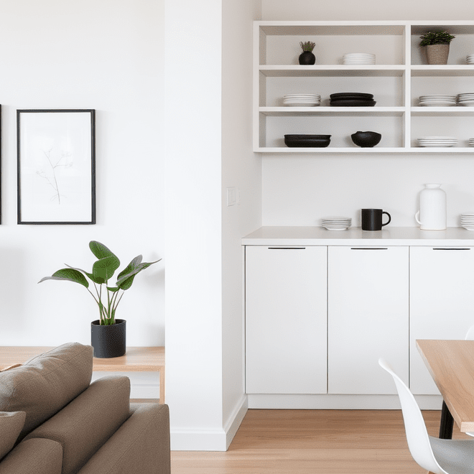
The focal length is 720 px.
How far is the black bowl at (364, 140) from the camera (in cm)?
434.0
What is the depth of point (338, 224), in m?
4.324
